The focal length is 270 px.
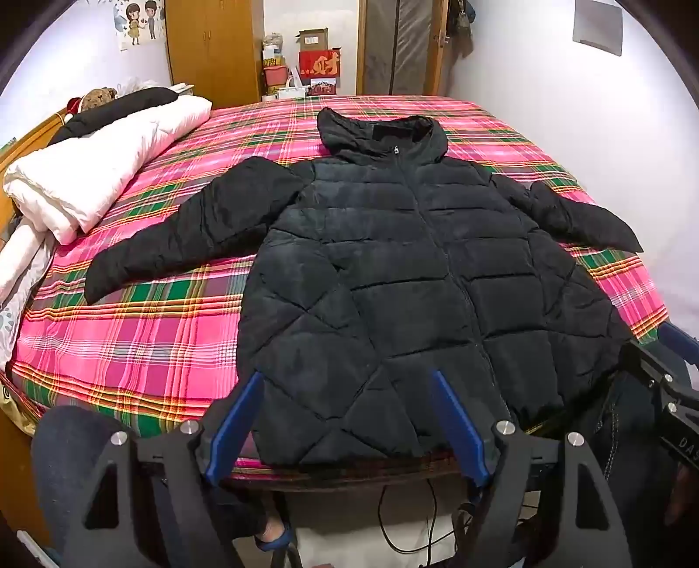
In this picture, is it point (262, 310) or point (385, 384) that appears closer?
point (385, 384)

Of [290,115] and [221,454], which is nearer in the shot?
[221,454]

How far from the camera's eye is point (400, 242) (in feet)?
1.114

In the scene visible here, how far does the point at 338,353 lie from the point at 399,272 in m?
0.123

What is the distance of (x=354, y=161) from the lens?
47.4 centimetres

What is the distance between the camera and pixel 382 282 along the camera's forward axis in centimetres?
29.6

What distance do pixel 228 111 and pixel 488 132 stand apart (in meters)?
1.188

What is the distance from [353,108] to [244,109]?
1.795 ft

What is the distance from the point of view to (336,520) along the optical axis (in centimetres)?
43.7

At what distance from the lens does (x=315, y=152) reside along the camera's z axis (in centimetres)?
59.7

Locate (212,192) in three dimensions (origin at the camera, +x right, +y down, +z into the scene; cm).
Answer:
(-21.5, -17.4, 37.3)

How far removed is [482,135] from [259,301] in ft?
2.959

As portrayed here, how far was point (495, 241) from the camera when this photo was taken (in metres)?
0.341

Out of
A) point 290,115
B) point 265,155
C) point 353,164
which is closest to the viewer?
point 353,164

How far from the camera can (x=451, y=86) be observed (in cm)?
205.5

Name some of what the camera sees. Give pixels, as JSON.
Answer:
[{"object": "red carton", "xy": [319, 64]}, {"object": "wooden wardrobe", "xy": [210, 48]}]

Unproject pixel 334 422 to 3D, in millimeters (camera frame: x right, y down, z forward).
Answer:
(-9, 97, 196)

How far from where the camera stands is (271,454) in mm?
171
